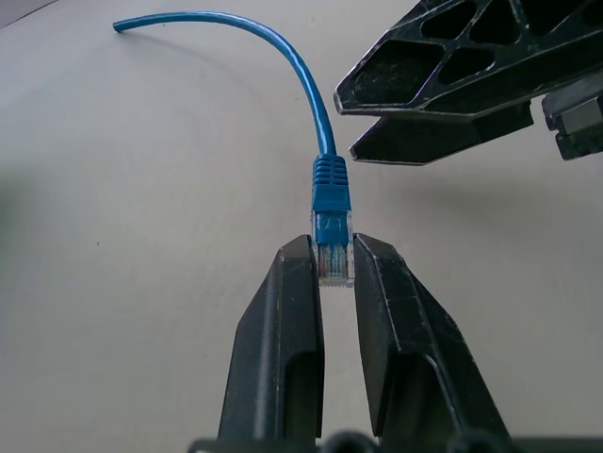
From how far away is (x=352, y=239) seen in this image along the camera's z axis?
98 mm

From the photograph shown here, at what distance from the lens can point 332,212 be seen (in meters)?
0.100

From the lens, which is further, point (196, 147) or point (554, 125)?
point (196, 147)

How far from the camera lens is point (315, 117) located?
12.2 cm

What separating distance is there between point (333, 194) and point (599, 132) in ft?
0.280

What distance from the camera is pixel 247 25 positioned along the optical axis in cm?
17.0

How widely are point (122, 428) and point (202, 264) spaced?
5.6 centimetres

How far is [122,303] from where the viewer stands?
124 millimetres

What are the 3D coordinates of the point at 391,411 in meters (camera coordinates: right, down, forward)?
(0.016, 0.033, 0.067)

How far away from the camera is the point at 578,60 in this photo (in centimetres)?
7.2

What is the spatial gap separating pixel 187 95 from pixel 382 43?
133 millimetres

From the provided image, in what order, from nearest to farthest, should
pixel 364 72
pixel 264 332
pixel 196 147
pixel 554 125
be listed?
pixel 264 332 < pixel 364 72 < pixel 554 125 < pixel 196 147

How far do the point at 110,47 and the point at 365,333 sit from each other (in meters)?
0.221

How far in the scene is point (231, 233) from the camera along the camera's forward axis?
0.477 feet

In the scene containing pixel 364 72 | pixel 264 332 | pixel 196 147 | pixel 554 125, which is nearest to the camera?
pixel 264 332

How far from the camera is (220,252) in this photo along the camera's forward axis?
14.0 centimetres

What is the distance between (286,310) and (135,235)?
0.097m

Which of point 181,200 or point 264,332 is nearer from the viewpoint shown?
point 264,332

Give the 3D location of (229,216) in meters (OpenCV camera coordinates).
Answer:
(-0.029, -0.005, 0.150)

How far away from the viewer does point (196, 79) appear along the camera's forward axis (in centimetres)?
20.1

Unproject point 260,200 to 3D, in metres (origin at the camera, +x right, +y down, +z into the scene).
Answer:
(-0.017, -0.012, 0.156)
